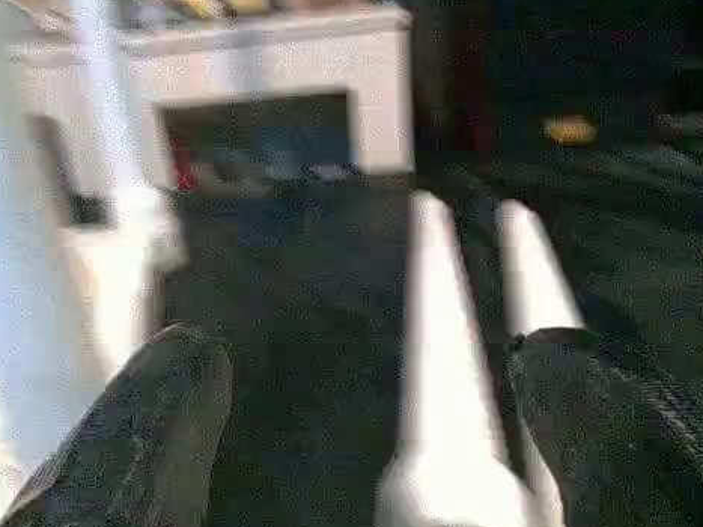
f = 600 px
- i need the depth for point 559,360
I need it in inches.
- ~3.6 inches.
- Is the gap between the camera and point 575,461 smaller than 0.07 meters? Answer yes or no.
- No.
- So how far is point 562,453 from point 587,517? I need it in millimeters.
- ~10 millimeters.
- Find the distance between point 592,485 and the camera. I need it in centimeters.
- ~8.4 centimeters.
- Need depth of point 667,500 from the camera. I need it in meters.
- ~0.071 meters.
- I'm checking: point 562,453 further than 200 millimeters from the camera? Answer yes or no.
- No.
